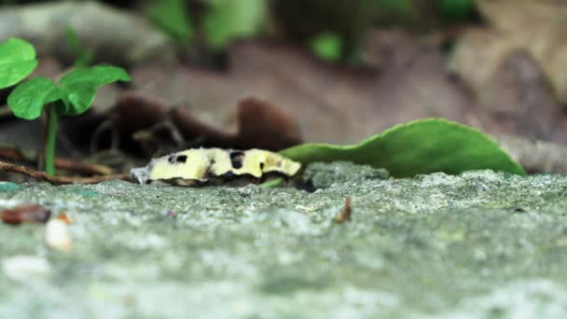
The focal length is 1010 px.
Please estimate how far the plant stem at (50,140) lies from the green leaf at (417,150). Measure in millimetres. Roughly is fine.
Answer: approx. 75 mm
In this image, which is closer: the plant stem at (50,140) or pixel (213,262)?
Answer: pixel (213,262)
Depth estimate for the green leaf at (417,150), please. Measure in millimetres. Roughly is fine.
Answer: approx. 198 mm
